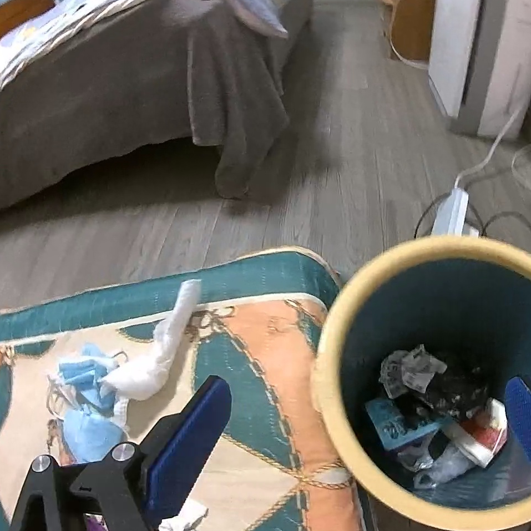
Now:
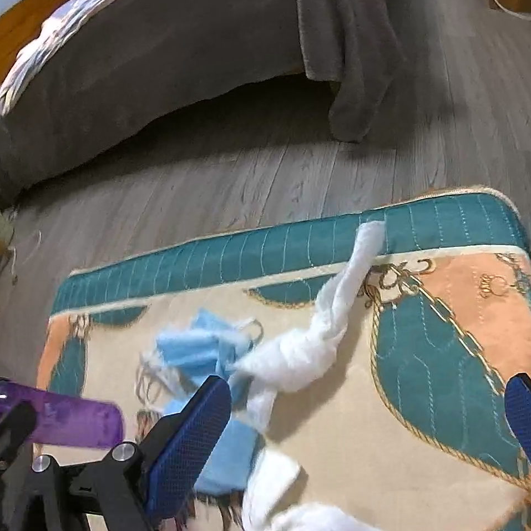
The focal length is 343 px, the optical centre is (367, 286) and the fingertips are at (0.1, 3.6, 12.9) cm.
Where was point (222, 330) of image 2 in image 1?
[100, 357]
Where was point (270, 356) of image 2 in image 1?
[123, 374]
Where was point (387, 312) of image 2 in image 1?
[202, 345]
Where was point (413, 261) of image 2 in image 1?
[222, 308]
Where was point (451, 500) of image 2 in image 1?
[245, 483]
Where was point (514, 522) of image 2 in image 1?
[290, 504]
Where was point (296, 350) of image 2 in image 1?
[140, 370]
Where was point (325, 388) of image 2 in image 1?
[163, 398]
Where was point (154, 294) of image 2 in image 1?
[59, 331]
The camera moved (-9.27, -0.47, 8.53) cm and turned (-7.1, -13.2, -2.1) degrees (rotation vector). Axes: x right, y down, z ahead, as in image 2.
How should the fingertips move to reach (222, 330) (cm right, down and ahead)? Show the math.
Match in image 1: (100, 357)
Lens distortion: too large to triangulate
Estimated depth ~ 21.2 cm
Right of the camera ~ -9.6 cm
Down from the camera ~ 2.9 cm
Offset = (right, down, depth) - fingertips = (-9.6, 2.9, 21.2) - (0.1, 3.6, 12.9) = (-9.7, -0.7, 8.3) cm
Between the fingers? no
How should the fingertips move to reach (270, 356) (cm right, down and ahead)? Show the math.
Match in image 1: (123, 374)
Lens distortion: too large to triangulate
Estimated depth ~ 19.0 cm
Right of the camera ~ -5.6 cm
Down from the camera ~ 4.0 cm
Offset = (right, down, depth) - fingertips = (-5.6, 4.0, 19.0) - (0.1, 3.6, 12.9) = (-5.7, 0.4, 6.1) cm
Between the fingers? no
